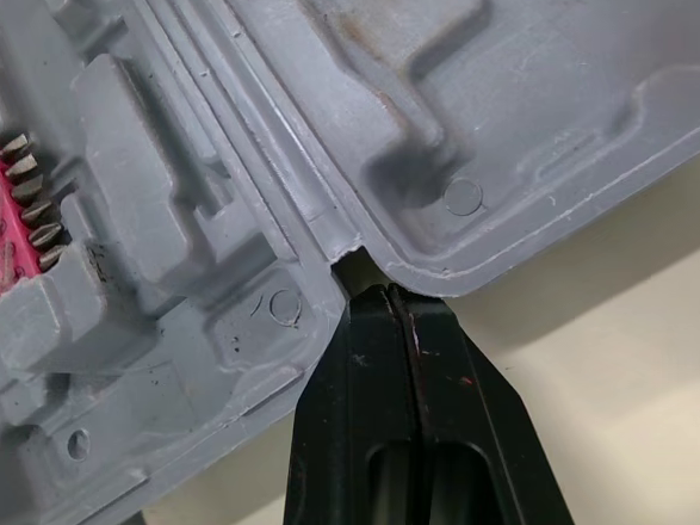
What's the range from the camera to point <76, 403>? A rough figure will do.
13cm
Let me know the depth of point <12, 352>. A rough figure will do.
12cm
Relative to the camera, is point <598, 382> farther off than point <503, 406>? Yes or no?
yes
